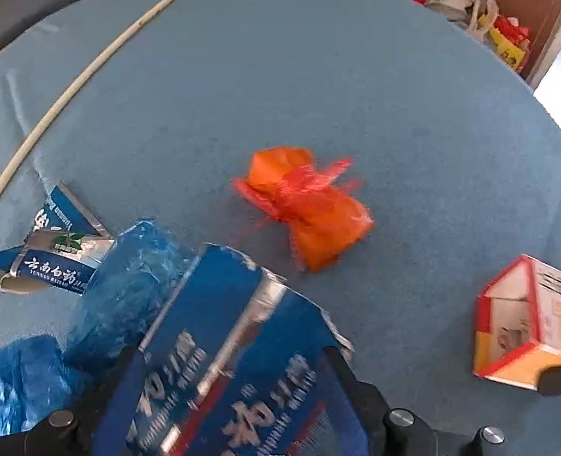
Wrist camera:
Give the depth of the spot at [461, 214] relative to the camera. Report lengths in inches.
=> Roughly 7.7 inches from the viewpoint.
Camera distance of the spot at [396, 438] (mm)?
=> 67 millimeters, roughly.
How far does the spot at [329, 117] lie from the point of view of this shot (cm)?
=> 22.3 centimeters from the camera.
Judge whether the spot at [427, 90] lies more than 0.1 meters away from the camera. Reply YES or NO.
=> YES.
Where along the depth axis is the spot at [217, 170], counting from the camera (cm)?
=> It's roughly 20.1 centimeters from the lens.
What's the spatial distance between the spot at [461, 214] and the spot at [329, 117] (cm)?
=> They're about 10.9 centimeters apart.
